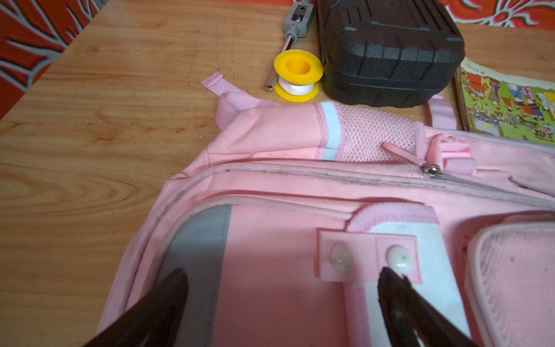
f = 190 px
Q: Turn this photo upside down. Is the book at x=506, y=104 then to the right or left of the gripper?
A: left
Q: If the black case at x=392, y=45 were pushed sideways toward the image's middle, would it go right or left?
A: left
